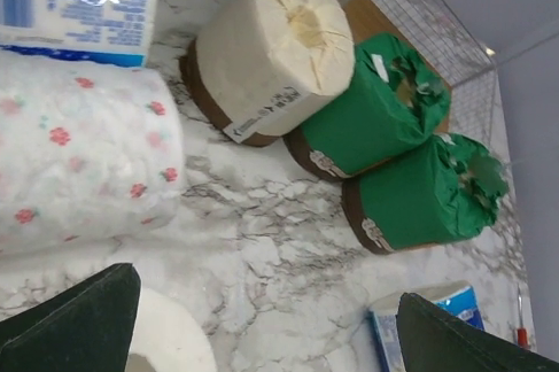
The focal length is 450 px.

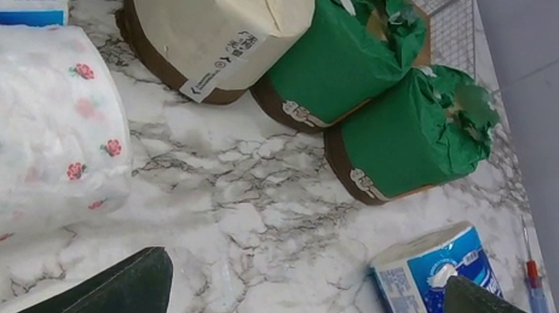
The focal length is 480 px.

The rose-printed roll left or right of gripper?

left

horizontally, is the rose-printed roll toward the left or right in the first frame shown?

left

